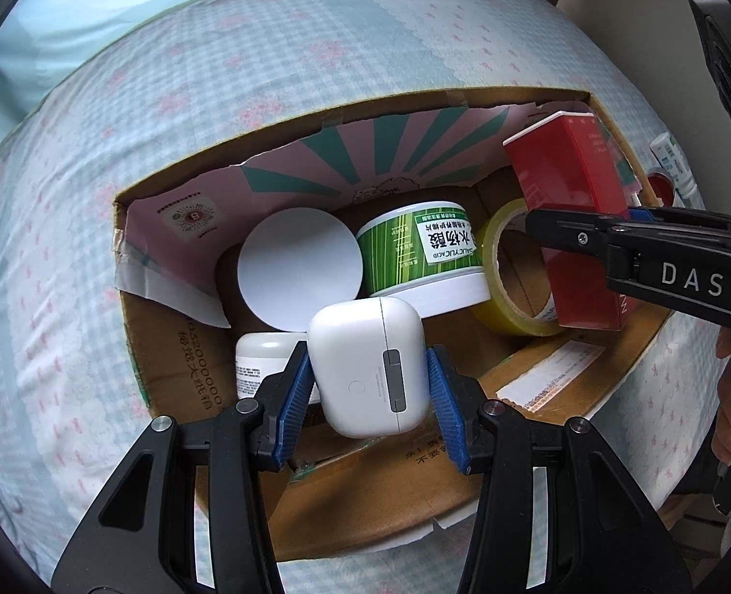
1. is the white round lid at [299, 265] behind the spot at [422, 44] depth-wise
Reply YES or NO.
NO
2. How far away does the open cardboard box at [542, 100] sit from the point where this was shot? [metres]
0.136 m
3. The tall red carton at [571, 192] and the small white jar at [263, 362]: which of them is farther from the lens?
the small white jar
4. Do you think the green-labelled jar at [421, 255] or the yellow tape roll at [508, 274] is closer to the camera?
the green-labelled jar
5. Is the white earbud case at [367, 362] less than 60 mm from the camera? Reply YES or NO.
NO
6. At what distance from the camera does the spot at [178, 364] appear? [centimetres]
11.5 cm
